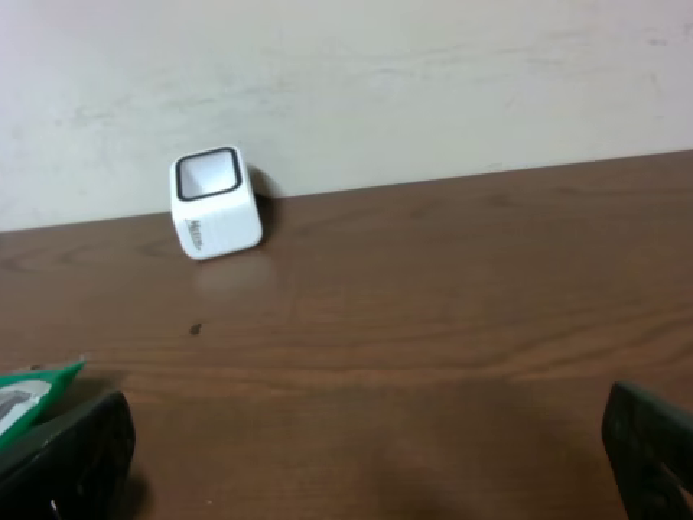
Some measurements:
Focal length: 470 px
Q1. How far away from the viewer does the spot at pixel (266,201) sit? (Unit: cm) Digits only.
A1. 62.6

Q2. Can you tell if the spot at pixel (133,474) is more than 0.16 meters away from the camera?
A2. yep

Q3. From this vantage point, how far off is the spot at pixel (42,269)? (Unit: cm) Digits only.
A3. 56.8

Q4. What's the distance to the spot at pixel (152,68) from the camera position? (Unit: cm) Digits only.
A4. 55.0

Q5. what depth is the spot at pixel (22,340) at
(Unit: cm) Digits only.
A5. 44.4

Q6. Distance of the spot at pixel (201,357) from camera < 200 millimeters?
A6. nope

